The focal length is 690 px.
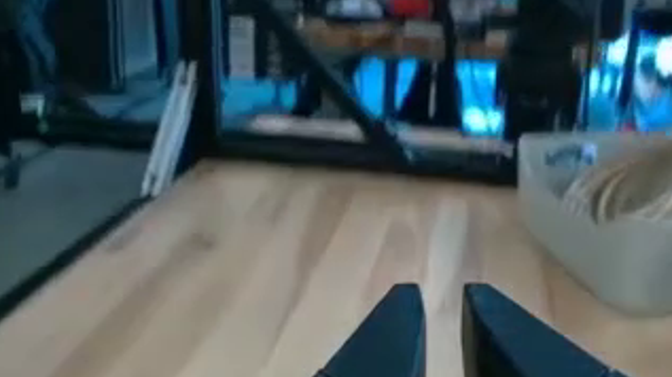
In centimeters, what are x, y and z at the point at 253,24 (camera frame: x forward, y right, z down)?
(74.6, -8.6, -17.4)

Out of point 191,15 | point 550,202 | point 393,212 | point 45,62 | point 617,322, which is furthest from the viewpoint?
point 45,62

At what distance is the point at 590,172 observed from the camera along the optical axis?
0.593 m

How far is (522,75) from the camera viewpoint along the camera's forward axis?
684 mm

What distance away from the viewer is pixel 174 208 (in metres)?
0.664

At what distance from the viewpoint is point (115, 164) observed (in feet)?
2.558

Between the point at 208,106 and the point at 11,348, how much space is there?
38.7 centimetres

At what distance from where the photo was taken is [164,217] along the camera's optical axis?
642 millimetres

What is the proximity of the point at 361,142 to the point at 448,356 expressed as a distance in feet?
1.268

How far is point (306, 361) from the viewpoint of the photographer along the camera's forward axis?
1.441ft

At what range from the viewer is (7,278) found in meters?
0.531

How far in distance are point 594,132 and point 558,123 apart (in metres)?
0.038

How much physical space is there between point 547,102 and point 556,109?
0.039 feet

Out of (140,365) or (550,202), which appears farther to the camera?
(550,202)

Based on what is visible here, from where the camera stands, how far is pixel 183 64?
761 millimetres

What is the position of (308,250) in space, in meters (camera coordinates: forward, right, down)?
(0.586, -0.022, 0.053)

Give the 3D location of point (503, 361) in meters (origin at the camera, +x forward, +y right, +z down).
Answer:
(0.085, 0.021, 0.022)

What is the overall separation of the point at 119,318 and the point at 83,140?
16.16 inches

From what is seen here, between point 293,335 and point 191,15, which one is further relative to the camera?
point 191,15

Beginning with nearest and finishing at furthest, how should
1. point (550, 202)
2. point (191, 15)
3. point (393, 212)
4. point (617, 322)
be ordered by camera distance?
point (617, 322), point (550, 202), point (393, 212), point (191, 15)

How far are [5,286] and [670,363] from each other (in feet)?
1.544

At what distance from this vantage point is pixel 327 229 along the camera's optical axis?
62.4cm

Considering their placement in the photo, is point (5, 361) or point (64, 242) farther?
point (64, 242)
